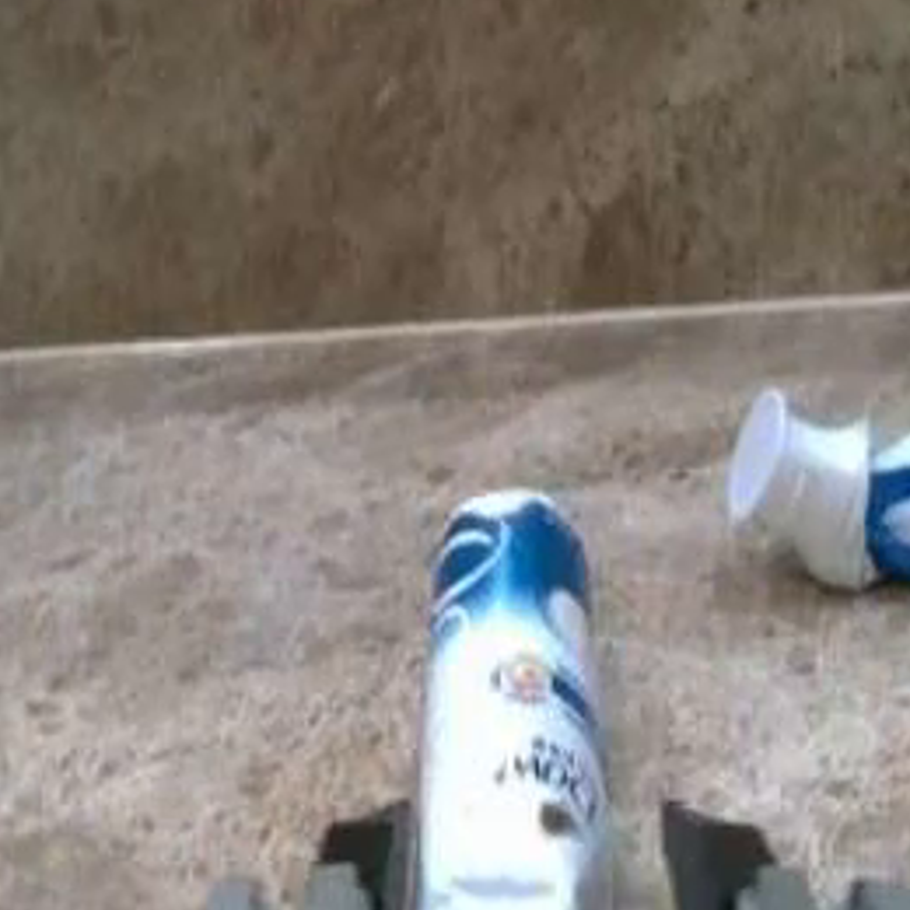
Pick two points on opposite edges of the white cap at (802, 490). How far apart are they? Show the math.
Actual size ≈ 3.4 cm
Opposite edges: (729, 490), (866, 490)
Apparent size = 866 - 729 = 137 px
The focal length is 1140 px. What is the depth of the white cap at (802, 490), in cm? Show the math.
Depth = focal length * actual size / apparent size = 1140 * 3.4 / 137 = 28.3 cm
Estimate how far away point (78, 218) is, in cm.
46.7
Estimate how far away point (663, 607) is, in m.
0.303
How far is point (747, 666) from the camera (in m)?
0.280
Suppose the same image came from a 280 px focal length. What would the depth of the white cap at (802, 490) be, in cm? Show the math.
Depth = focal length * actual size / apparent size = 280 * 3.4 / 137 = 6.9 cm
